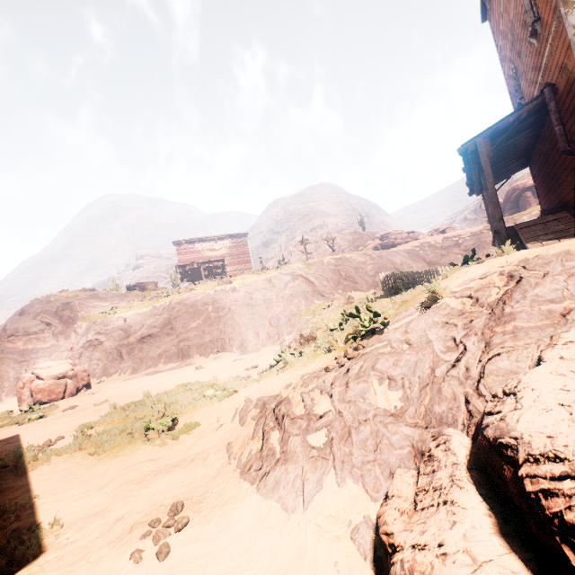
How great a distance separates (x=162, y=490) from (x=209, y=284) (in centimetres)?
2662

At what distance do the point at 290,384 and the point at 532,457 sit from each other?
4.17 m

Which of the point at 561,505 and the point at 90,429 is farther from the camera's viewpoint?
the point at 90,429

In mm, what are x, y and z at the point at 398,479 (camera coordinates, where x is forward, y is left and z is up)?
(2623, -1012, -1750)

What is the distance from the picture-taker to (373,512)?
2648mm

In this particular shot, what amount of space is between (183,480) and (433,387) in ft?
12.9

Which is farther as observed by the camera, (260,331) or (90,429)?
(260,331)

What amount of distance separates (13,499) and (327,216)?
6829cm

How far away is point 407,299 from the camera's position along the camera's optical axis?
697 cm

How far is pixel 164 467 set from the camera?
498 centimetres

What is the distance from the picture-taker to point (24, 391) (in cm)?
1512

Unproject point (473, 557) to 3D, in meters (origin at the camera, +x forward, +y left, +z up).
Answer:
(1.43, -0.92, -1.34)

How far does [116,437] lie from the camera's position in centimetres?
664

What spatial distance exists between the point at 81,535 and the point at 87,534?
0.08 m

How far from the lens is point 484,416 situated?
2123mm

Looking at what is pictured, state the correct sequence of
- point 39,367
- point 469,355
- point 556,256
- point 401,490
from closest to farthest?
point 401,490 < point 469,355 < point 556,256 < point 39,367

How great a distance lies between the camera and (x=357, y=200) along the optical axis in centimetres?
7838

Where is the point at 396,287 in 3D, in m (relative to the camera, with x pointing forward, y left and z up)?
(11.86, -4.50, 0.02)

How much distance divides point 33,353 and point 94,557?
2566 centimetres

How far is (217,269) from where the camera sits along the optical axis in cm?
4006

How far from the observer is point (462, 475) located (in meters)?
2.03

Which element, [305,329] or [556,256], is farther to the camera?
[305,329]

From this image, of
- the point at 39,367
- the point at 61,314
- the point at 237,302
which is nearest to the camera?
the point at 39,367
